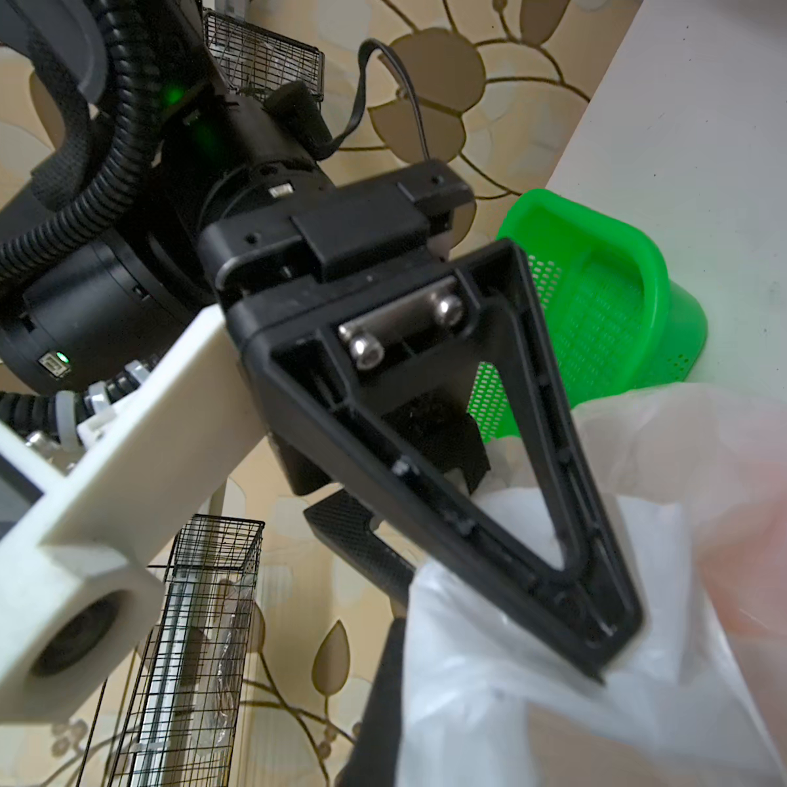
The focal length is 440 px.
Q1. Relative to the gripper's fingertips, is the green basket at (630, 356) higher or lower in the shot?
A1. higher

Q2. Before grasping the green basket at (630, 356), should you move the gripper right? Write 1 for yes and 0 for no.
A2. 1

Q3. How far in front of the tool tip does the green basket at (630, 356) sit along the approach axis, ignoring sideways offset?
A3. 215 mm

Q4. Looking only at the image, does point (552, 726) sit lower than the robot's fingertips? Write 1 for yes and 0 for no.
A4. 1

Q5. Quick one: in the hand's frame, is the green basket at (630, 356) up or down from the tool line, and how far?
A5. down: 27 mm

